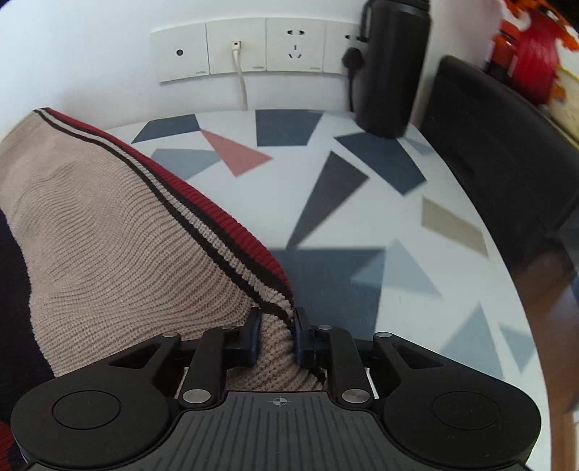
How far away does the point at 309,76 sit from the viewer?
0.359 m

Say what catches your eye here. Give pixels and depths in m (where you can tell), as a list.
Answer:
- sweater (119, 246)
- table (362, 225): 0.239 m
- wall sockets (253, 47): 0.316 m
- black bottle (393, 65): 0.265 m

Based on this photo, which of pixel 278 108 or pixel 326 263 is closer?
pixel 326 263

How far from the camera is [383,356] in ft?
0.246

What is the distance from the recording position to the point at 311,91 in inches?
14.96

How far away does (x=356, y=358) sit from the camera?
7.3 centimetres

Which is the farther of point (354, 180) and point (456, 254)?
point (354, 180)

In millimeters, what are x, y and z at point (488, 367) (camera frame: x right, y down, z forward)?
(165, 92, 149)

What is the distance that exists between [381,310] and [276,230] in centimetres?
10.9

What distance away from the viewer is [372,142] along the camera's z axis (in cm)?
33.7

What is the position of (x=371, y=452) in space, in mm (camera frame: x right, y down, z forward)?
(18, 38, 38)

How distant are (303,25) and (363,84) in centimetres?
12.5

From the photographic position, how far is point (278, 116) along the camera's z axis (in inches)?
14.74

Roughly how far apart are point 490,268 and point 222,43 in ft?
1.457

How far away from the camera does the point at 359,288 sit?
199mm

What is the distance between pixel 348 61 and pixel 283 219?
28.6cm

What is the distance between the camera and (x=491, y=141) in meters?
0.226

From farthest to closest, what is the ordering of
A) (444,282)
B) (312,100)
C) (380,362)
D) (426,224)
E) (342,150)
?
(312,100)
(342,150)
(426,224)
(444,282)
(380,362)
